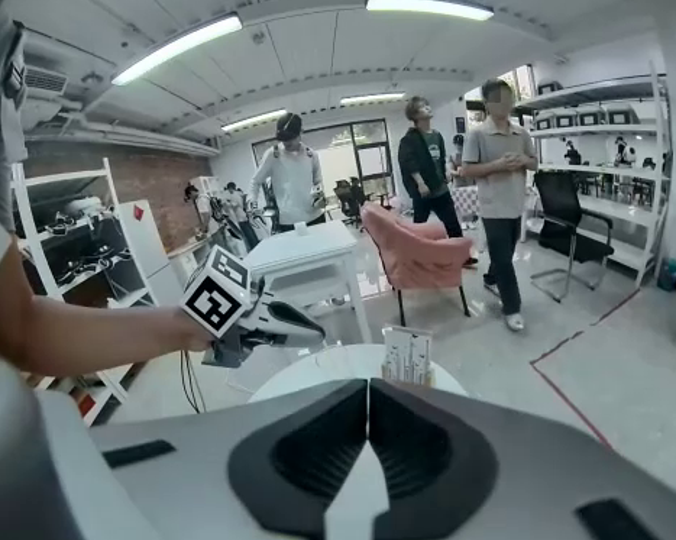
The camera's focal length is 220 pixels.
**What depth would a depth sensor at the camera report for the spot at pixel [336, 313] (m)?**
1.96 meters

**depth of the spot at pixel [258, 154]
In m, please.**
4.62 meters

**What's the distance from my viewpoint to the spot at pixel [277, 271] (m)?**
0.97 meters

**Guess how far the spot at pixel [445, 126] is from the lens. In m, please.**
4.24 meters

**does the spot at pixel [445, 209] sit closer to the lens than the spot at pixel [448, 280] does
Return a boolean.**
false

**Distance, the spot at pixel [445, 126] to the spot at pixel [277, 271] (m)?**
5.43 meters

